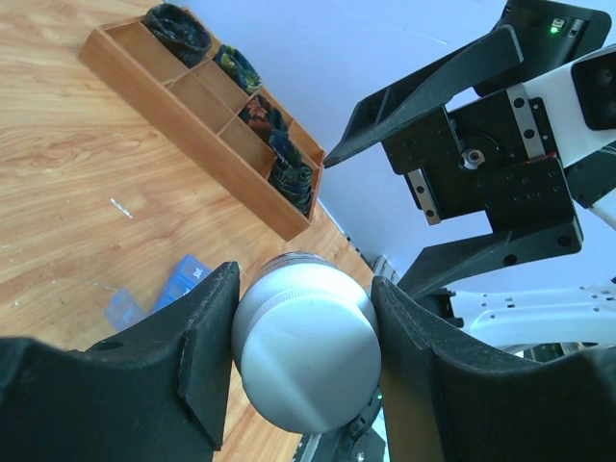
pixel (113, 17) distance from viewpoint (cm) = 53.2
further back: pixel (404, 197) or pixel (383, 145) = pixel (404, 197)
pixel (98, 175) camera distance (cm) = 37.0
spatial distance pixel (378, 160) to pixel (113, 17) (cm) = 49.4
